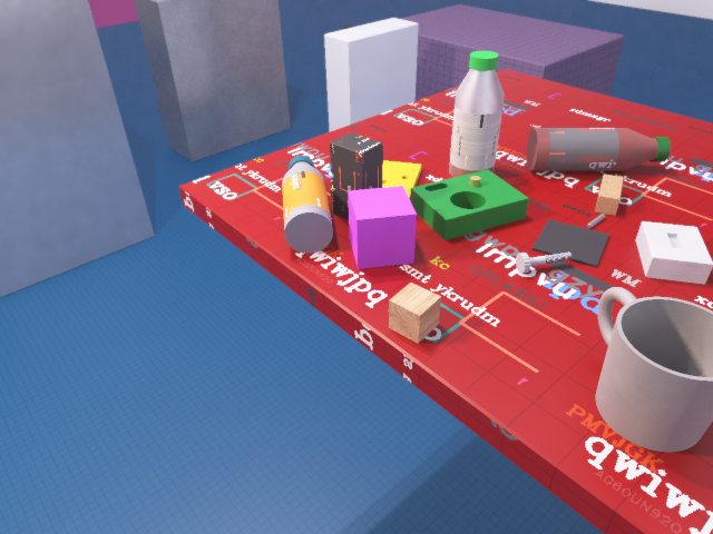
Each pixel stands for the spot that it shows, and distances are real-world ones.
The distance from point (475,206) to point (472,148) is 0.08 meters.
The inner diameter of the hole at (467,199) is 0.04 meters.
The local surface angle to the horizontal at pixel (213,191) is 0 deg.
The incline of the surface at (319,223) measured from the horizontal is 90 deg.
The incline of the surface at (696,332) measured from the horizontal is 88 deg.
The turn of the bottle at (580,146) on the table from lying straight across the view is 2 deg.
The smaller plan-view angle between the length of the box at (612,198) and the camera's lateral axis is 65 deg.
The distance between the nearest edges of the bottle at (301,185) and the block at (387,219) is 0.02 meters.
